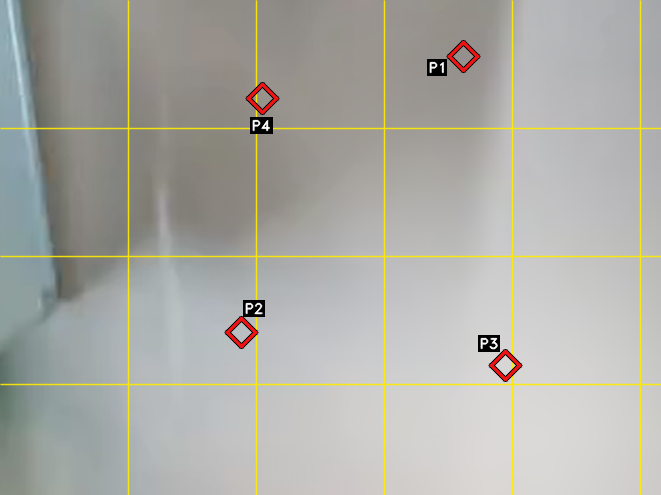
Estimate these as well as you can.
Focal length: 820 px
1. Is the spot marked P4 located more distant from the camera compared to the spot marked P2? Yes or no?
No
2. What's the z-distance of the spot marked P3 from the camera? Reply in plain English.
It's roughly 380 millimetres from the lens.
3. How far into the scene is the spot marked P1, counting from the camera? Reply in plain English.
Its depth is about 331 millimetres.
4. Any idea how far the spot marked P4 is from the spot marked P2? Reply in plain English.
Close to 132 millimetres.
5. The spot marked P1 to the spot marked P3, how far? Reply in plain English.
144 millimetres or so.
